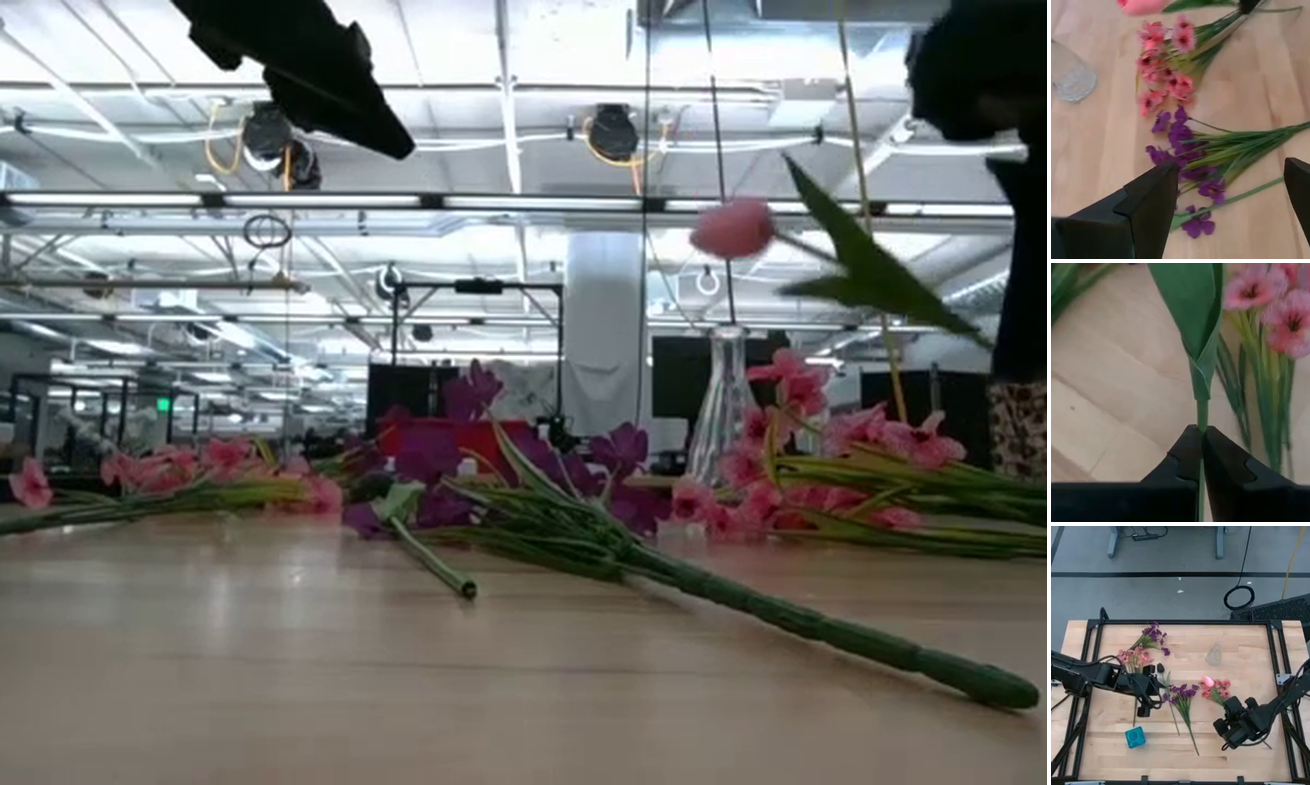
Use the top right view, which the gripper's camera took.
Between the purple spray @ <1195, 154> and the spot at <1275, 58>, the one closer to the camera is the purple spray @ <1195, 154>.
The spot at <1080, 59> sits 14 inches from the camera.
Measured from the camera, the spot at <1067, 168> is 13 inches away.
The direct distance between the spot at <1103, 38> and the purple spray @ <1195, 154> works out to 12 inches.
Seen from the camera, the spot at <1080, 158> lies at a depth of 13 inches.
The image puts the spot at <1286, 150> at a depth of 11 inches.
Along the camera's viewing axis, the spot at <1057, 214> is 12 inches out.
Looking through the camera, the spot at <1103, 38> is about 17 inches away.
